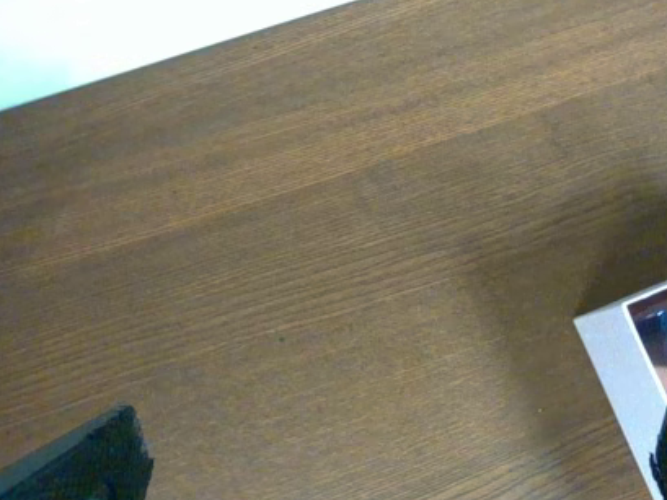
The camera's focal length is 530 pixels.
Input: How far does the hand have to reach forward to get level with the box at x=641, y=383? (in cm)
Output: around 16.8 cm
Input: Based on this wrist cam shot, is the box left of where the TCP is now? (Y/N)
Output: N
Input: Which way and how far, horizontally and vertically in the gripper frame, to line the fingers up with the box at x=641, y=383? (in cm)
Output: right: 13.6 cm, down: 13.4 cm
